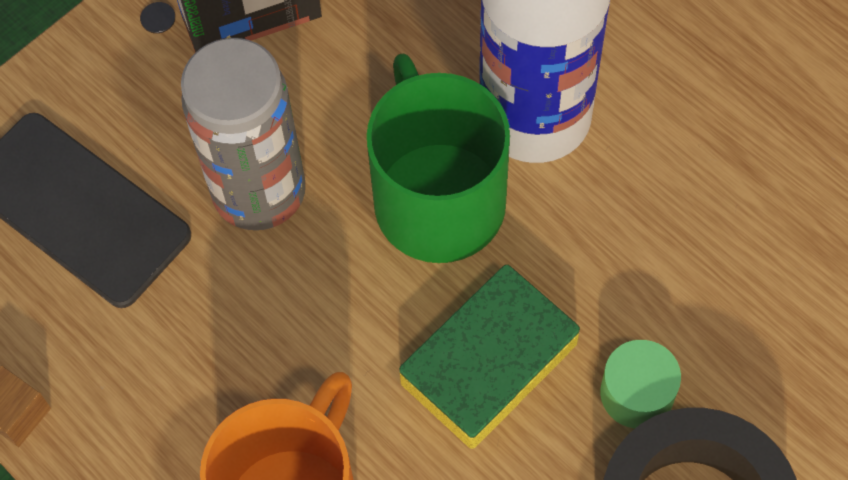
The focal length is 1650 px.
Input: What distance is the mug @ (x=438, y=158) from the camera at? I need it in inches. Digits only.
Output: 42.9
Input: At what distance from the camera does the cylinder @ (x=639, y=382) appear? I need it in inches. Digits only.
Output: 39.1
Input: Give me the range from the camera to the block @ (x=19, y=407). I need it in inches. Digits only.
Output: 39.2
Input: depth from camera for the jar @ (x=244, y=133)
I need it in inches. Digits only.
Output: 37.6
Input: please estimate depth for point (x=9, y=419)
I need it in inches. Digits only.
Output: 39.1
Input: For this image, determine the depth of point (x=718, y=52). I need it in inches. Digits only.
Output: 44.2
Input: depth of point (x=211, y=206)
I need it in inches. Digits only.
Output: 42.6
